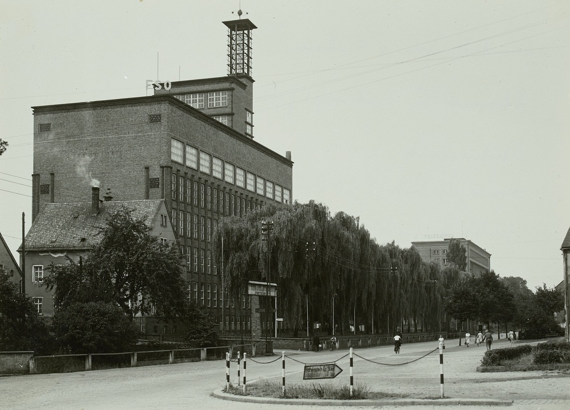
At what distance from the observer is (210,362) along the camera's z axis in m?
40.0

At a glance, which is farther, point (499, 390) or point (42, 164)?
point (42, 164)

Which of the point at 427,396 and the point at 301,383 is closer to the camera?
the point at 427,396

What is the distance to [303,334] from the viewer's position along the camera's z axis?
198ft

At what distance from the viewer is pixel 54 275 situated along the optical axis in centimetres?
4406

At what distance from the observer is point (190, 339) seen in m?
44.7

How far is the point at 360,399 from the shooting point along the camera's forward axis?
1617 centimetres

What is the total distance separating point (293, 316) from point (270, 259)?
4651 millimetres

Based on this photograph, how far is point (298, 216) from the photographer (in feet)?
183

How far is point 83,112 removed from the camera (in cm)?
7312

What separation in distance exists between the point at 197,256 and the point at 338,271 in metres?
23.2

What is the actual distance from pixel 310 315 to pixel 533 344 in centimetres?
2020

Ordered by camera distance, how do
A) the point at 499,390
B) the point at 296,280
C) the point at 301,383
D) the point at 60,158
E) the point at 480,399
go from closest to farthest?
1. the point at 480,399
2. the point at 499,390
3. the point at 301,383
4. the point at 296,280
5. the point at 60,158

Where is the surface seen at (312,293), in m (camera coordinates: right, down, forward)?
(2.12, 6.83, 56.56)

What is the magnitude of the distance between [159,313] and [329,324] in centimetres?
2027

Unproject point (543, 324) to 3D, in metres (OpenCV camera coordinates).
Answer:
(24.63, 11.40, 69.88)

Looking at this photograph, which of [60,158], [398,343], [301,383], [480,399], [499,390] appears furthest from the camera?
[60,158]

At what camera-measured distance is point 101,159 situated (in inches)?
2805

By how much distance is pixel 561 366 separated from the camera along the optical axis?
23.8m

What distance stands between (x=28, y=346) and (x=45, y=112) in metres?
44.3

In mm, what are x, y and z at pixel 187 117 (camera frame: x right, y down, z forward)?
(-10007, -9003, 75562)

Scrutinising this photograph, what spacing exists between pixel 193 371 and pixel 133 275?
1326 centimetres
